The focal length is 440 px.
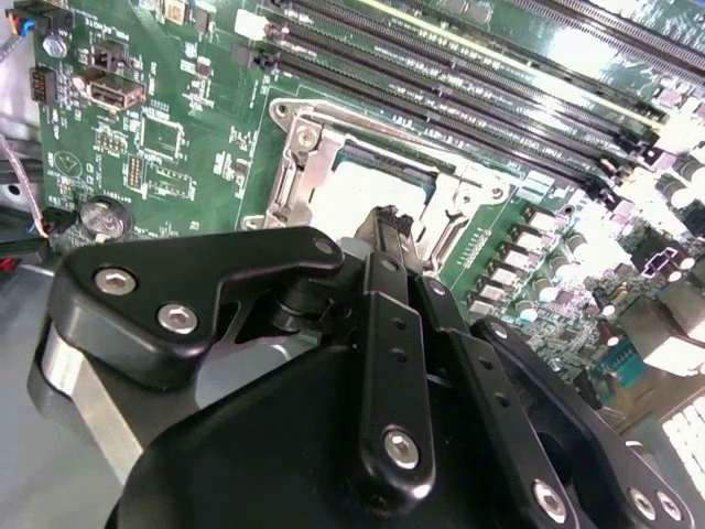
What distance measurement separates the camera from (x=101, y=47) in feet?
0.52

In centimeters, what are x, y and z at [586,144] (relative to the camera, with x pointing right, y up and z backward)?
(8.9, 4.4, -16.4)

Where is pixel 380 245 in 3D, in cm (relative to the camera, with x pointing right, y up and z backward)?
(0.9, 0.5, -13.5)

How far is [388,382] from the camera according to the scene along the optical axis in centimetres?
7.4

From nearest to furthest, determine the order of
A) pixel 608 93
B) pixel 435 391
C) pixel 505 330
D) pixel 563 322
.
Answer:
pixel 435 391
pixel 505 330
pixel 608 93
pixel 563 322

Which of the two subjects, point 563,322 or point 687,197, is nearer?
point 687,197

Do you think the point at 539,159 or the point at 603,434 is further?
the point at 539,159

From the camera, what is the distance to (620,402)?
0.22 metres

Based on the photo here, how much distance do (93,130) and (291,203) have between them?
8.9 cm

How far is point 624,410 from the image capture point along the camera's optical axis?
220 millimetres

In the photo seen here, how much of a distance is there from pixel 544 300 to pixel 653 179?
0.07 meters

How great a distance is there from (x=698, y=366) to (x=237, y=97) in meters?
0.23

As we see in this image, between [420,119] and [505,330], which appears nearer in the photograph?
[505,330]

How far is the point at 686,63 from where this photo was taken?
0.14m

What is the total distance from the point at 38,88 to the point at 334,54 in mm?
118

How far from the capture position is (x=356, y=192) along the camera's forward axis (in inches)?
7.05

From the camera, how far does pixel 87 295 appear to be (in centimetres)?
6.8

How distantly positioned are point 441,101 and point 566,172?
0.189ft

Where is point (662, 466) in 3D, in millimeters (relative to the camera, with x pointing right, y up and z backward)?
(141, -93, -196)

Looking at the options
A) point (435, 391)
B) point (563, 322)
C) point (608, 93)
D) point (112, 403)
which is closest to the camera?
point (112, 403)

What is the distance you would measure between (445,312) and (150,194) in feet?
0.49

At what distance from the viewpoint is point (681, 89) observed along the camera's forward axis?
0.15m

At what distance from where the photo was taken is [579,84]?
0.15 meters
